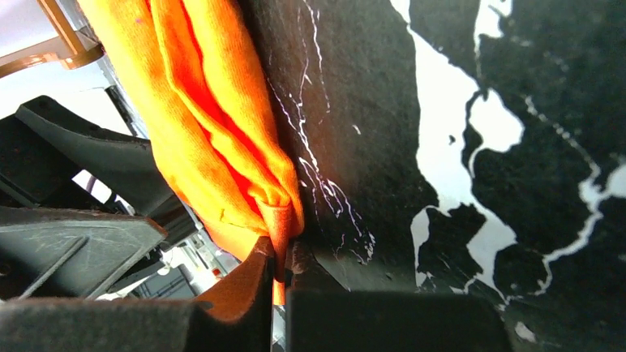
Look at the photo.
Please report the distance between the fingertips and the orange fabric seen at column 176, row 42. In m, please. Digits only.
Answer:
0.09
